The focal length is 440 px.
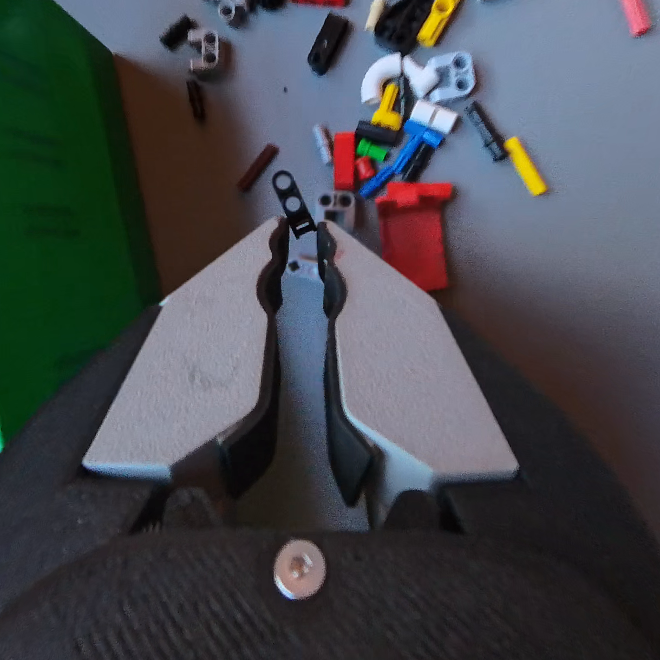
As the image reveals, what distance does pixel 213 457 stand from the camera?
6.9 cm

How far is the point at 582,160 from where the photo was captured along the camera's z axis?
6.33 inches

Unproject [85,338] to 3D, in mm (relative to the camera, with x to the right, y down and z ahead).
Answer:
(-79, 2, 137)

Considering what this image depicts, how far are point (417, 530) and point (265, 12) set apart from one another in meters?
0.195

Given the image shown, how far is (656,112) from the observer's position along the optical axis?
0.505 ft

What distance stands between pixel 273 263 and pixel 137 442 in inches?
2.12

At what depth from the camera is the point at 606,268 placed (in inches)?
6.59

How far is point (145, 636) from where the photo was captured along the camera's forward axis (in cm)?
4.9

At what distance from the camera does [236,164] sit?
180mm

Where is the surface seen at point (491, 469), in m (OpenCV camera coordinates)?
(0.023, 0.019, 0.069)

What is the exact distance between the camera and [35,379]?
0.371 feet

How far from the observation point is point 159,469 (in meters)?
0.066

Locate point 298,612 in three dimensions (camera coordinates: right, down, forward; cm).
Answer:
(-0.4, 2.9, 5.2)

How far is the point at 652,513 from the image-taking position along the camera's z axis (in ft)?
0.598
